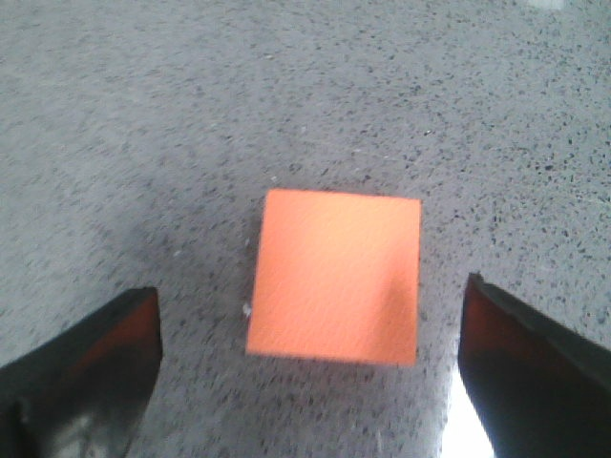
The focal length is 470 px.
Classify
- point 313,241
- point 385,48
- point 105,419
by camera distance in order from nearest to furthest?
point 105,419 → point 313,241 → point 385,48

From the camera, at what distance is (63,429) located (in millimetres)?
69

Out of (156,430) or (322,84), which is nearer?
(156,430)

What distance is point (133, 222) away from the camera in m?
0.249

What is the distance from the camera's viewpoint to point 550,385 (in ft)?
0.251

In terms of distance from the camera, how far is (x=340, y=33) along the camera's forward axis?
0.272m

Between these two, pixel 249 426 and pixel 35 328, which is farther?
pixel 35 328

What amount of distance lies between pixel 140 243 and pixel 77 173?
0.185 ft

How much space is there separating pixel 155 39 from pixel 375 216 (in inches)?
7.34

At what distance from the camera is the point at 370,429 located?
8.36 inches

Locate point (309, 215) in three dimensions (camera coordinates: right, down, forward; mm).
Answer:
(1, 3, 180)

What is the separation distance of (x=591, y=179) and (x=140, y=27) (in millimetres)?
264

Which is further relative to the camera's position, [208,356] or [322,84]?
[322,84]

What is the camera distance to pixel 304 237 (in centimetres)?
17.8

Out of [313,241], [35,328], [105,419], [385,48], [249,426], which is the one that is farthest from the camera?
[385,48]

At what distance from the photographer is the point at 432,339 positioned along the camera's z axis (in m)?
0.221

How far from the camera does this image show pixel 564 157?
24.0 centimetres

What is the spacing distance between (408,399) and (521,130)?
5.80 inches

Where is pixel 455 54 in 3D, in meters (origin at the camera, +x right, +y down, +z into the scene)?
(0.083, -0.085, 0.262)

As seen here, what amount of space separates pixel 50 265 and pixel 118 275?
38 millimetres

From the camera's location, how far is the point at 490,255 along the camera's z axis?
230 millimetres

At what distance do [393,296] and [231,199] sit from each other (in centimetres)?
11.3

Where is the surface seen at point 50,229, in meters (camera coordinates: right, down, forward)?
(-0.137, 0.012, 0.252)
